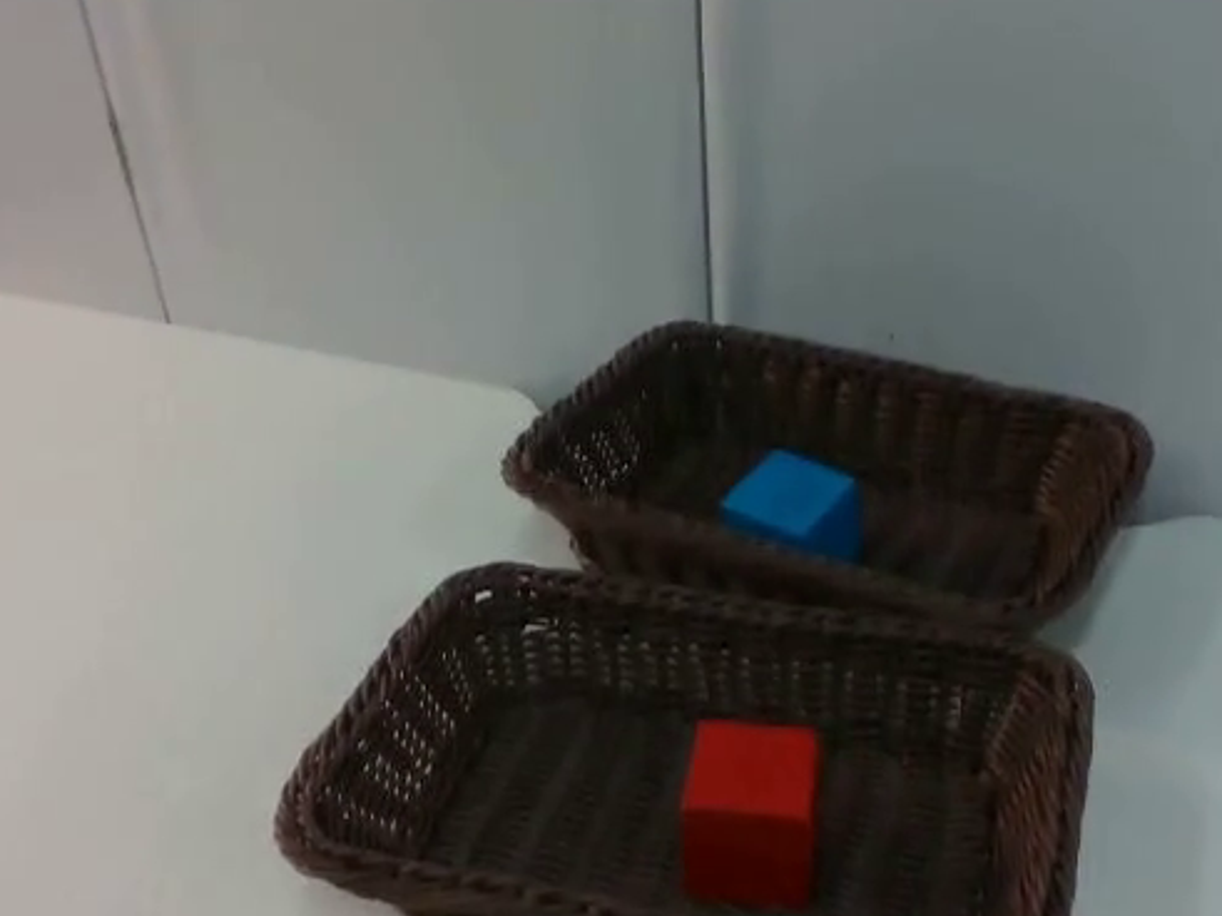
How about the blue cube near 792,499, does it exceed 0.04 m across? Return JSON.
Answer: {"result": true}
Next: the blue cube near 792,499 or the red cube near 747,810, which is closer to the camera? Return JSON.
Answer: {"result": "red cube"}
Report the point-to-point distance between the blue cube near 792,499 and the red cube near 747,810. Answer in metres. Return JSON.
Answer: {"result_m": 0.203}
